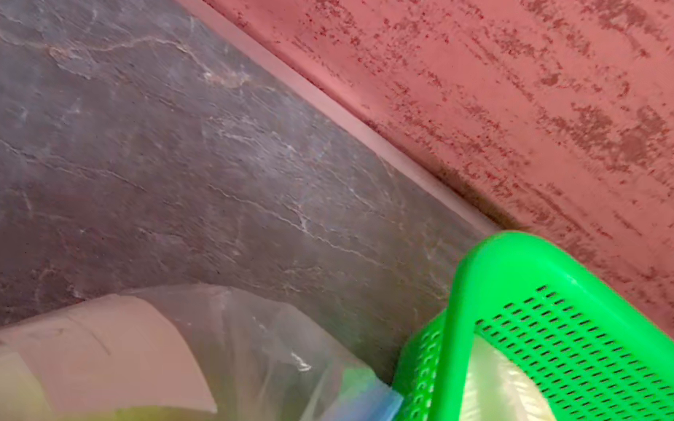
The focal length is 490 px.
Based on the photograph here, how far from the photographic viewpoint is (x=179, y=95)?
0.313m

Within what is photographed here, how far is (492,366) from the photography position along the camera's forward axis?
26.6 centimetres

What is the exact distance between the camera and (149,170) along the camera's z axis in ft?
0.929

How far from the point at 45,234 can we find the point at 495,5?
0.295 m

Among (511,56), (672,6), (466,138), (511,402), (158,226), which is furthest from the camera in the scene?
(466,138)

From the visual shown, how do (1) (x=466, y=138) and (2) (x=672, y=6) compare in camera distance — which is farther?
(1) (x=466, y=138)

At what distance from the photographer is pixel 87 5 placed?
30.0 centimetres

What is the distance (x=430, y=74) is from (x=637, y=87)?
0.431 feet

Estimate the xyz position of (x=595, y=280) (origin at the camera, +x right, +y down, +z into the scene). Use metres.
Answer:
(0.151, 0.039, 0.307)

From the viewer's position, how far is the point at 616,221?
426mm

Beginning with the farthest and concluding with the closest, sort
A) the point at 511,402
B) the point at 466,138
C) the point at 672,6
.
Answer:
the point at 466,138, the point at 672,6, the point at 511,402

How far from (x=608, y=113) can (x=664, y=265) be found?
168 mm

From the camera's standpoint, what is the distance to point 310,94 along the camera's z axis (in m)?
0.393

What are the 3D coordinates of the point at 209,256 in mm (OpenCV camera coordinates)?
(-76, 25, 284)

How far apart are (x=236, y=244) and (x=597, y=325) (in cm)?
22.4

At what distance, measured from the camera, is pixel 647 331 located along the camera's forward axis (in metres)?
0.316

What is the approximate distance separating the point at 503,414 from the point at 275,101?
235 mm

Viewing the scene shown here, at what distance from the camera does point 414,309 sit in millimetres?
354

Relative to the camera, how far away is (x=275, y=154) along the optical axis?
0.337 m

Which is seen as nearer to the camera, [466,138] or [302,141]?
[302,141]

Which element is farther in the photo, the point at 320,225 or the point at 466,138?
the point at 466,138

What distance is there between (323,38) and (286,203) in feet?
0.432

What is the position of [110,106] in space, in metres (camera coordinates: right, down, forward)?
(-0.138, -0.059, 0.284)
